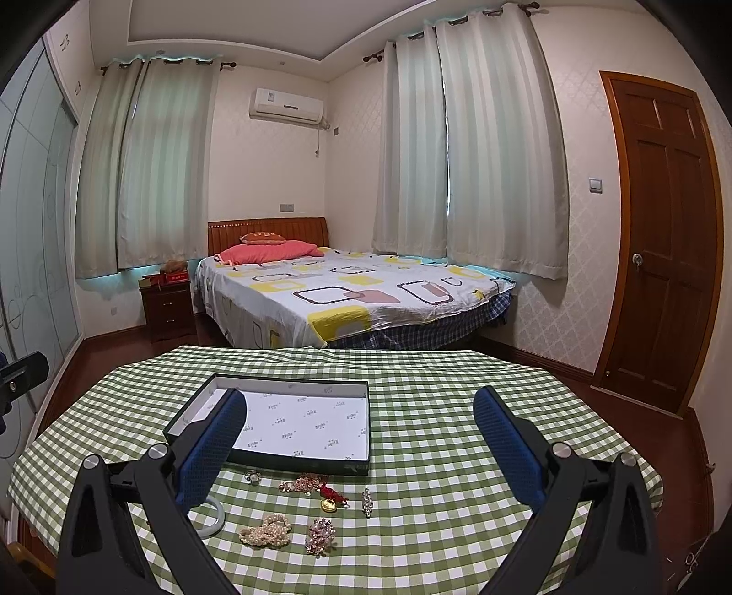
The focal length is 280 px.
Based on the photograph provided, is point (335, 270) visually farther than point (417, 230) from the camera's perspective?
No

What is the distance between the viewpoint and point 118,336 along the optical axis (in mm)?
1885

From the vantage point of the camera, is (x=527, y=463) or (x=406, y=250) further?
(x=406, y=250)

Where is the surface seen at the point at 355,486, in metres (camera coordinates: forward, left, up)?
(0.322, 0.002, -0.229)

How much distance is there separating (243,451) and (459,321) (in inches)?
45.28

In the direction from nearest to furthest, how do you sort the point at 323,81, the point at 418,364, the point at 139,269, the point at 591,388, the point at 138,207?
the point at 418,364 → the point at 591,388 → the point at 138,207 → the point at 139,269 → the point at 323,81

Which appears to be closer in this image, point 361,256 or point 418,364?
point 418,364

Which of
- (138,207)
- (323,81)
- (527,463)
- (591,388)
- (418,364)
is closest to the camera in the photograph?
(527,463)

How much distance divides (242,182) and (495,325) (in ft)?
8.537

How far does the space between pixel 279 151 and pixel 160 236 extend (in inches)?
60.16

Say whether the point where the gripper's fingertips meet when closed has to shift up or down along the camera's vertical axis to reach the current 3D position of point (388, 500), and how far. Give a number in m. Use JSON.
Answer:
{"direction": "down", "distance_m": 0.199}

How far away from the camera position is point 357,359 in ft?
2.383

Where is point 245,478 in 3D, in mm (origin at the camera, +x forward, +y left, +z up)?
(321, 156, -229)

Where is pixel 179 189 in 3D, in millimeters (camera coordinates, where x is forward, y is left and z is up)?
(1953, 1590, 1115)

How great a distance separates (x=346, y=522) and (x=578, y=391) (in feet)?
5.538

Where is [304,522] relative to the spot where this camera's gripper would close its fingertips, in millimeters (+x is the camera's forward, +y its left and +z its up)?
(132, 64, -211)

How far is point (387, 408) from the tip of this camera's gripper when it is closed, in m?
0.397

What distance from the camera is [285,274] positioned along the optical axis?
1566mm

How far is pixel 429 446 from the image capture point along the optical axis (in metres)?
0.392

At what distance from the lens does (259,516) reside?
0.262 m

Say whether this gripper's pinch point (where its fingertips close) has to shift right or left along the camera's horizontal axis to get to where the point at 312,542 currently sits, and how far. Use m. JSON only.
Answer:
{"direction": "left", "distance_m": 0.049}

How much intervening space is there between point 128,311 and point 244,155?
1886 mm

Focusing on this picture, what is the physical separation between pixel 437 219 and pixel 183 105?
2533mm

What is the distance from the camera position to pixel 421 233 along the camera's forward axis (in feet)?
6.706

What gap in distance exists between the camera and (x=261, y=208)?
2.639m

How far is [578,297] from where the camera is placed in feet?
4.227

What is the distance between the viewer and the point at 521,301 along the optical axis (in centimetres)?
160.4
